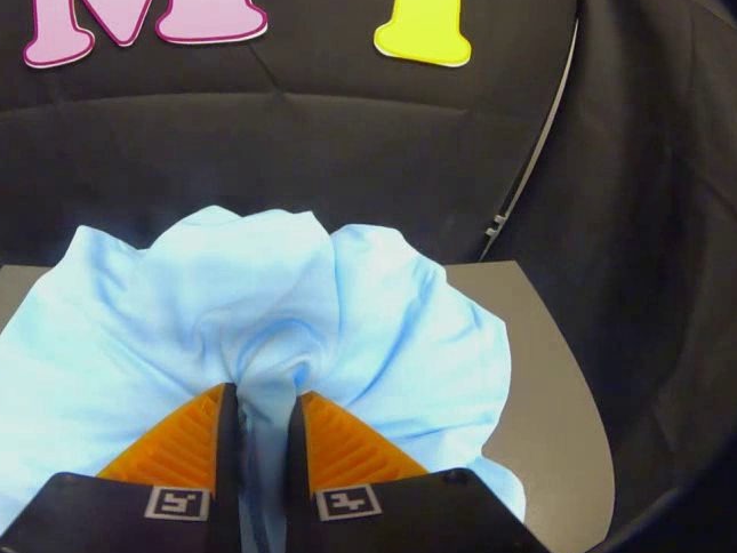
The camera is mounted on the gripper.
pixel of the grey table = (543, 384)
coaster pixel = Coaster not visible
point (70, 85) range from camera = 32.1 centimeters
the thin pale pole at (560, 95) depth value = 56.0 centimeters
point (191, 160)/the pale blue garment at (165, 327) farther from lens = Point (191, 160)
